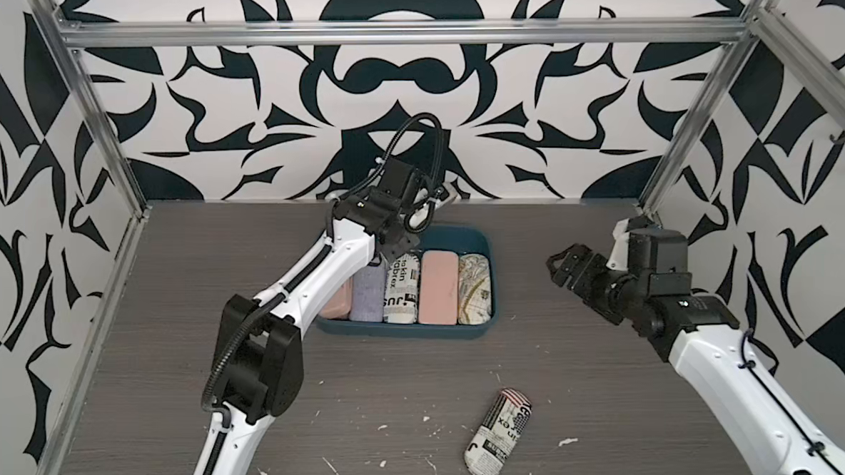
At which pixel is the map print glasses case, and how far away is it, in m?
(474, 274), 1.015 m
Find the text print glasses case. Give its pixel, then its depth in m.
(400, 297), 0.984 m
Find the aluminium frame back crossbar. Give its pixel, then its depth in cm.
(69, 31), 93.1 cm
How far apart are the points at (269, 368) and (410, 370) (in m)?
0.432
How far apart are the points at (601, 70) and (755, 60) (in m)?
0.252
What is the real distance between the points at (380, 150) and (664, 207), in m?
0.678
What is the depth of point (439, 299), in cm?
99.6
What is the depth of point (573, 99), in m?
1.077
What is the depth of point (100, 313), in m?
1.103
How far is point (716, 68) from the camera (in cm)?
100.9
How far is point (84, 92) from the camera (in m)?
1.013
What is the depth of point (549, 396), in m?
0.941
